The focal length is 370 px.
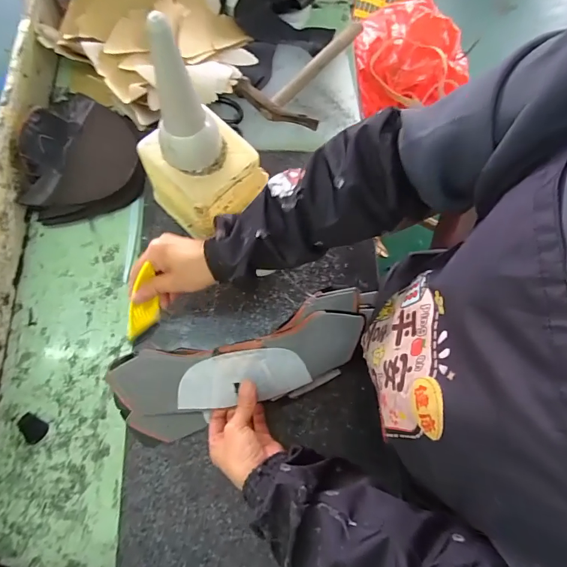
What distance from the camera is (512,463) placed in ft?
0.662

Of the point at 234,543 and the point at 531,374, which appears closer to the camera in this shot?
the point at 531,374

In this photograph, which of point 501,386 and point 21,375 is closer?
point 501,386

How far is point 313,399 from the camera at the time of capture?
19.15 inches

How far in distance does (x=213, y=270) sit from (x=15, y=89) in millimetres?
405

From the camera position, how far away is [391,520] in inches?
11.56

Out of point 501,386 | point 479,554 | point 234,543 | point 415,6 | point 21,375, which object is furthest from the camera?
point 415,6

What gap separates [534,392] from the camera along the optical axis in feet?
0.645

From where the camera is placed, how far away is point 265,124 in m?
0.596

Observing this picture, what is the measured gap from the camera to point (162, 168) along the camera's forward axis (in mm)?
425

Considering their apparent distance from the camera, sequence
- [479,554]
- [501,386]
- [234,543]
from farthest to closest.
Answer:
[234,543], [479,554], [501,386]

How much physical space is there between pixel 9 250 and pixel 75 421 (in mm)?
249

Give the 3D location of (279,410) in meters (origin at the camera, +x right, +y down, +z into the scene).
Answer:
(-0.007, 0.161, 0.473)

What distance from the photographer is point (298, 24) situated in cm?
68.0

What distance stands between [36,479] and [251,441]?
30.4cm

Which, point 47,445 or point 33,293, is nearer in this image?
point 47,445

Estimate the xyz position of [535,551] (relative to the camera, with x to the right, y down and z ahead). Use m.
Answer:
(0.127, 0.135, 0.197)

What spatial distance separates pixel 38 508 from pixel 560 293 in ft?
1.894

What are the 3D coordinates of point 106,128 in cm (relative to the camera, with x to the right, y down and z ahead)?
(-26.9, -23.5, 55.2)

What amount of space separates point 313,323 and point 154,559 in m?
0.329

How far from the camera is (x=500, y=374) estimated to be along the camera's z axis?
0.216 m

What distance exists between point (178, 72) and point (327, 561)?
1.399 feet

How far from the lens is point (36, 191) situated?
51.8cm
